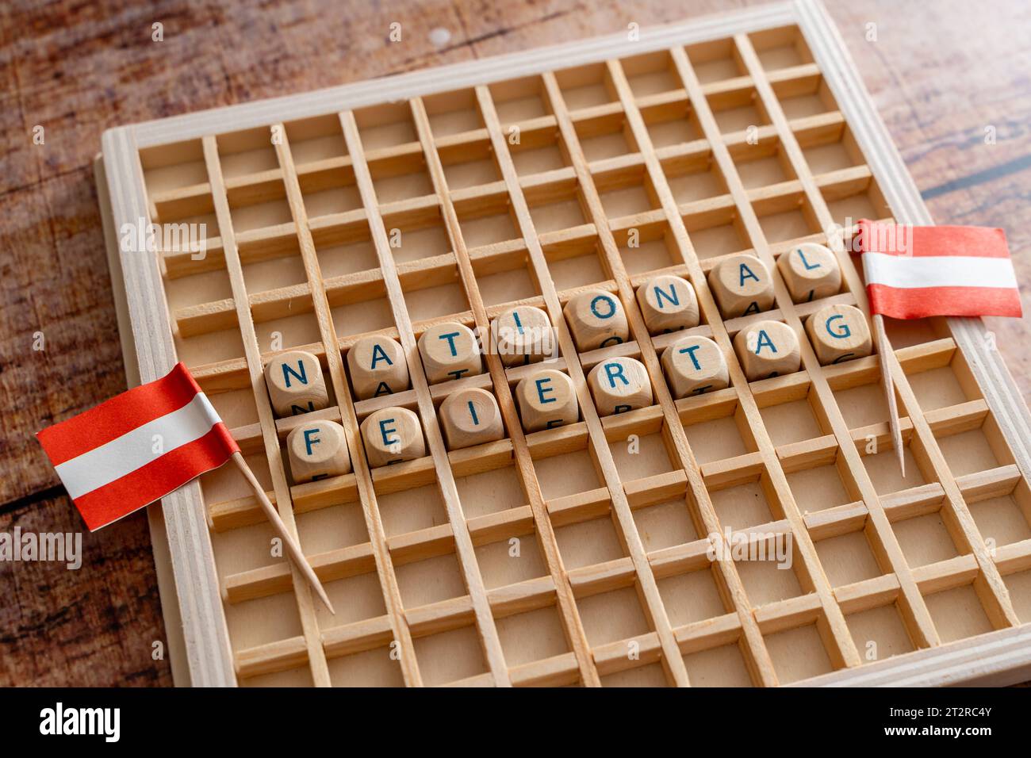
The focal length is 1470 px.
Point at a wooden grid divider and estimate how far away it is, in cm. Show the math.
Location: (722, 339)
Opposite edges: (614, 61), (841, 664)
Size in pixels = √((841 − 614)² + (664 − 61)²) = 644 px
True size ≈ 12.4 cm
Distance from the camera = focal length × true size / size in pixels = 1470 × 12.4 / 644 = 28.3 cm
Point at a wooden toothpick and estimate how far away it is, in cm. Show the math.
Location: (282, 531)
Opposite edges: (233, 453), (334, 614)
Size in pixels = √((334 − 233)² + (614 − 453)²) = 190 px
True size ≈ 3.4 cm
Distance from the camera = focal length × true size / size in pixels = 1470 × 3.4 / 190 = 26.3 cm
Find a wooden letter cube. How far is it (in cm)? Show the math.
Location: (767, 350)
Opposite edges: (734, 349), (800, 350)
Size in pixels = √((800 − 734)² + (350 − 349)²) = 66 px
True size ≈ 1.2 cm
Distance from the camera = focal length × true size / size in pixels = 1470 × 1.2 / 66 = 26.7 cm
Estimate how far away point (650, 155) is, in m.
0.299
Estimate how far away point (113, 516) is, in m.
0.267
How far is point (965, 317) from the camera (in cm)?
28.4
